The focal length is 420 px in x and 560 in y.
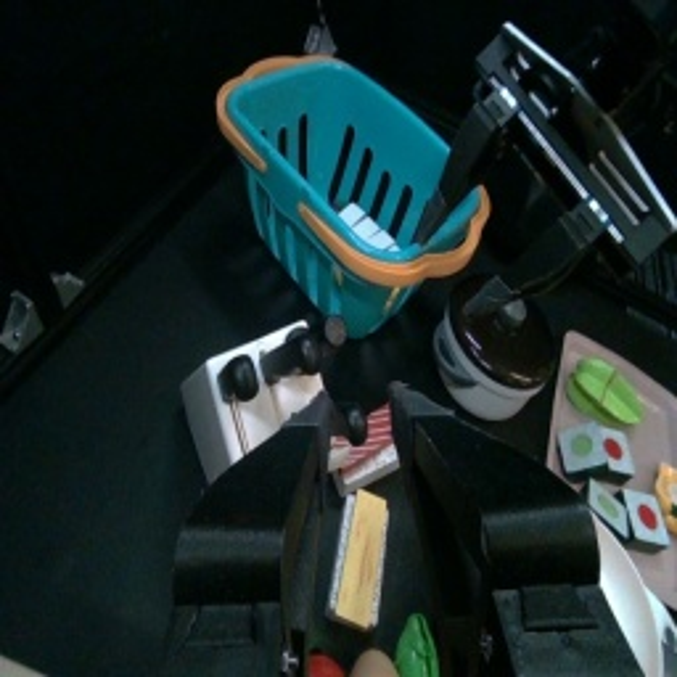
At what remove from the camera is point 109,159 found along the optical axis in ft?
1.27

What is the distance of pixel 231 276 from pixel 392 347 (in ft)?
0.61

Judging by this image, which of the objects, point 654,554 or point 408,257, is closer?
point 408,257

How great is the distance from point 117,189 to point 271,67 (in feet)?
0.62

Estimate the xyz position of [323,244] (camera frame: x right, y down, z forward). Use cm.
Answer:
(-1.4, -6.3, 35.4)

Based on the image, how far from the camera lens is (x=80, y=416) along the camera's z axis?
348mm

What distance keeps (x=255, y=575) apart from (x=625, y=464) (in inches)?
18.36

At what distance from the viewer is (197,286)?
441mm

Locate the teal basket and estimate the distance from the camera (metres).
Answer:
[353, 159], 0.510 metres

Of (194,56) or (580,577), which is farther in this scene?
(194,56)

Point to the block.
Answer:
[260, 403]

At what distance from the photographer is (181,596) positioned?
71 millimetres

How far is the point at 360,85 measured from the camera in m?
0.48

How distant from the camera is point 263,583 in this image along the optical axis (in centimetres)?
7.1

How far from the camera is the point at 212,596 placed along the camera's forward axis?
0.07 m

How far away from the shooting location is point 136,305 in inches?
16.26

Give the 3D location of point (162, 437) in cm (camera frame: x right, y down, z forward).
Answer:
(-15.2, 6.1, 35.4)

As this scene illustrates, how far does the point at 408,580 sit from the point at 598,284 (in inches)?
17.90

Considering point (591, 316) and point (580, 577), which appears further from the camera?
point (591, 316)
